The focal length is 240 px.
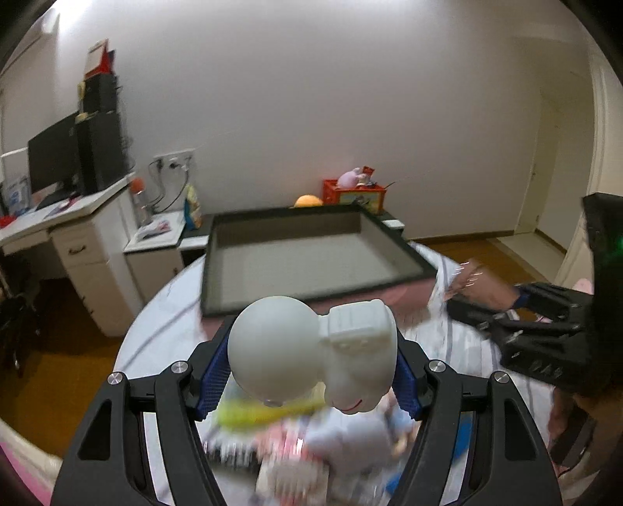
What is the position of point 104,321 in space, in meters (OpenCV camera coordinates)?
(-1.057, 0.341, 0.894)

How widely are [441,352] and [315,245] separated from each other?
0.268 metres

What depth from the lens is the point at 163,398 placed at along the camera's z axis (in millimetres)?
53

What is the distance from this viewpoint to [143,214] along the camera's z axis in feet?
3.517

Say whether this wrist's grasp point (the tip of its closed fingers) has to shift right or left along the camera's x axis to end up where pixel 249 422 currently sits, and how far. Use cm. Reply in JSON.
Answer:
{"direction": "left", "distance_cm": 4.6}

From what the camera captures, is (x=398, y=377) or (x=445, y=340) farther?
(x=445, y=340)

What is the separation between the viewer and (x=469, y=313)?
0.134 m

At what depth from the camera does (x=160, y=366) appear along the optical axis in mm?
199

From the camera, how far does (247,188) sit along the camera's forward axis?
1.311 m

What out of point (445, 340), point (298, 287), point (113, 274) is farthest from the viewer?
point (113, 274)

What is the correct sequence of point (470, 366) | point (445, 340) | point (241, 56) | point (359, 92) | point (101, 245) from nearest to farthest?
point (470, 366), point (445, 340), point (101, 245), point (241, 56), point (359, 92)

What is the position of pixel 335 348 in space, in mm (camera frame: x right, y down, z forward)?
(10, 31, 77)

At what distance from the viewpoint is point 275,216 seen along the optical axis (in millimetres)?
418

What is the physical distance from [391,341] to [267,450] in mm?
137

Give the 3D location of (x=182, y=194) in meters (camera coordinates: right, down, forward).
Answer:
(-0.699, -0.350, 1.207)

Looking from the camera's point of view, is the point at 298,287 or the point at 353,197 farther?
the point at 353,197

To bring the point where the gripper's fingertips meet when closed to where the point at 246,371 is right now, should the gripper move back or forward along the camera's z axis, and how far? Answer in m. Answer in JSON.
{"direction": "back", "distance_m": 0.054}

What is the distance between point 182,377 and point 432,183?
1959mm

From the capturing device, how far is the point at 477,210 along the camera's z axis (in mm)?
1919

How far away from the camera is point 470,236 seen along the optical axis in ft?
6.745

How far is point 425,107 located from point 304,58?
894mm

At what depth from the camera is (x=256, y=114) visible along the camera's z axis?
43.39 inches

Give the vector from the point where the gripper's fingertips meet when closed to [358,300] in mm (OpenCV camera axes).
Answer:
(55, 11, 115)

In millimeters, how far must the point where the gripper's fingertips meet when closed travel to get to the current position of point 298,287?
190

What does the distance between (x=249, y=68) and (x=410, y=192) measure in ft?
4.475

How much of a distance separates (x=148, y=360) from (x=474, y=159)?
7.769ft

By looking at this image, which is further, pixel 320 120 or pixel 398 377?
pixel 320 120
